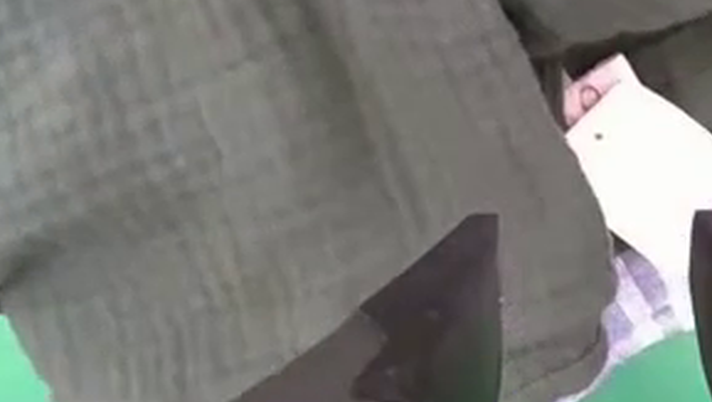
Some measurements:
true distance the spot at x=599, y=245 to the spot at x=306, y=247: 6.6 centimetres
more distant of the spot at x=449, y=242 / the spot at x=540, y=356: The spot at x=540, y=356
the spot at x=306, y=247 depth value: 18.0 centimetres
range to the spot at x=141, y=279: 18.7 centimetres
